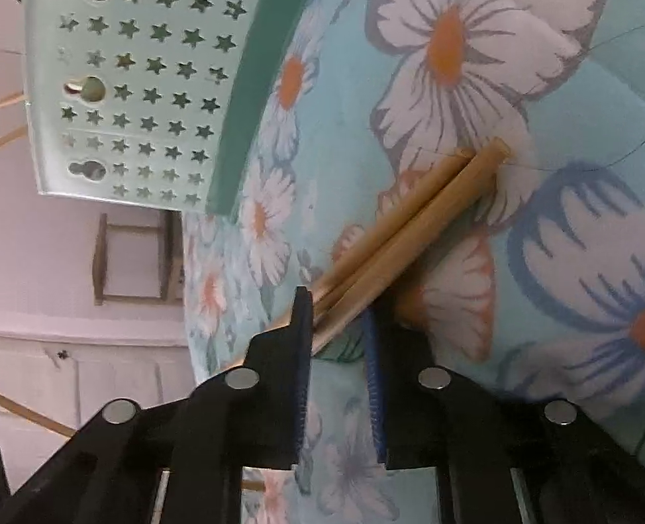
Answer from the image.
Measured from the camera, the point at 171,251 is 1367 millimeters away.
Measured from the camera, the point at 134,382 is 1682 millimeters away.
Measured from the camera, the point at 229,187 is 247 millimeters away.
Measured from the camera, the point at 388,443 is 66 millimeters away.
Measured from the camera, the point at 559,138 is 58 millimeters away.
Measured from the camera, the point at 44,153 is 199 millimeters away.
